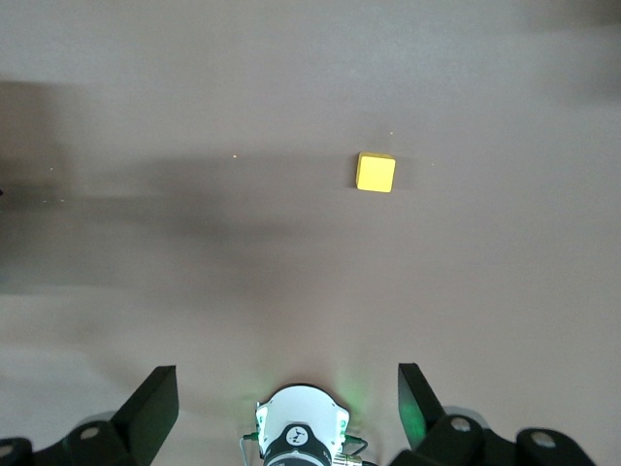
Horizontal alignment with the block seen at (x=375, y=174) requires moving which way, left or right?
Right.
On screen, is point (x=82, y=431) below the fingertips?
Yes.
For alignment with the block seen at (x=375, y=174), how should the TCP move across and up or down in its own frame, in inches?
Right 4.2 in, up 4.0 in.
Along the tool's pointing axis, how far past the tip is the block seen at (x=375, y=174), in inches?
15.8 in.
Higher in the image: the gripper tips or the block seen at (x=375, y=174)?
The block seen at (x=375, y=174).
